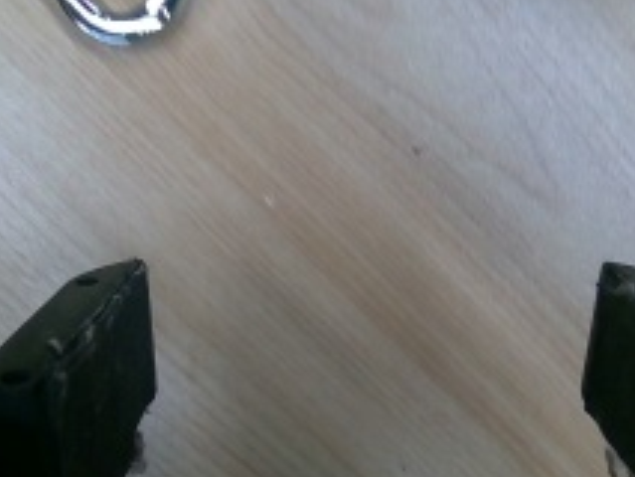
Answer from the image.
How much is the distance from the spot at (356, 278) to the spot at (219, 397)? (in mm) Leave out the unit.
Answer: 36
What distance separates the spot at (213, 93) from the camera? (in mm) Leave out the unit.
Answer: 124
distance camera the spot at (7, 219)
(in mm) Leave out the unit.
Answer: 122
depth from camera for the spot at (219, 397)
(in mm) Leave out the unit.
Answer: 128
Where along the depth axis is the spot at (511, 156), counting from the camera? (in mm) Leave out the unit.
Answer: 130
